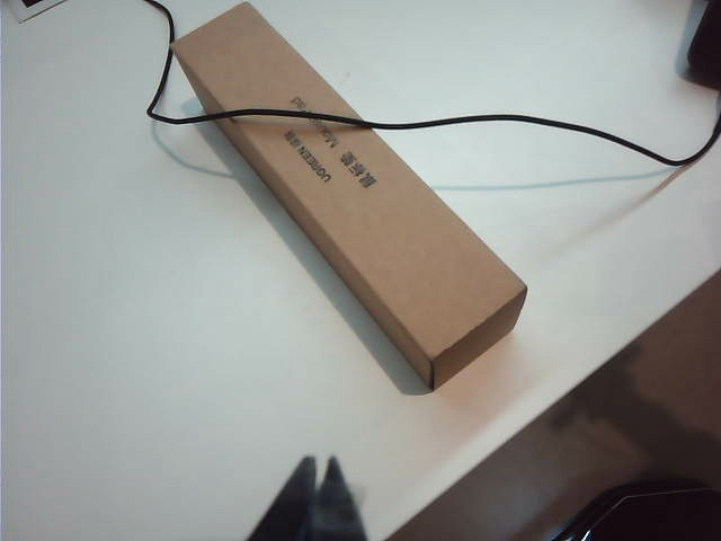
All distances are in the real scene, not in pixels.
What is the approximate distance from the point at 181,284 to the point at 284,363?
3.76 inches

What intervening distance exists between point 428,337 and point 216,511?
159 millimetres

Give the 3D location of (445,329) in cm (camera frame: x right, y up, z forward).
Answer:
(3.8, -2.9, 26.0)

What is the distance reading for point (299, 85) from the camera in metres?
0.34

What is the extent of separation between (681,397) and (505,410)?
0.88 meters

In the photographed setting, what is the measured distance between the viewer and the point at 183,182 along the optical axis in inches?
15.47

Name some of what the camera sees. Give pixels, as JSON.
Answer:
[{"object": "cable", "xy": [507, 118]}]

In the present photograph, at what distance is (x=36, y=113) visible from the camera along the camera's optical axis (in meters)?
0.43

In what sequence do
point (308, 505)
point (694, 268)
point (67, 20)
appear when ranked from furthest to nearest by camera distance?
point (67, 20) > point (694, 268) > point (308, 505)

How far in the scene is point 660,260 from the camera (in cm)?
33.6

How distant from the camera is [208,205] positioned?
1.253 ft

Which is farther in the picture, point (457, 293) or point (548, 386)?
point (548, 386)

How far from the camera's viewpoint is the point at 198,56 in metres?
0.35

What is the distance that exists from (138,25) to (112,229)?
219 mm

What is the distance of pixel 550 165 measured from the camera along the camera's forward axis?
37.5 centimetres

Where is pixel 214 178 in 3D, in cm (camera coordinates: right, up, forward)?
(-11.9, 7.1, 39.2)

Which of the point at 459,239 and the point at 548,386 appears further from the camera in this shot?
the point at 548,386

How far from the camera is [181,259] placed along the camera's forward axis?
0.36 metres
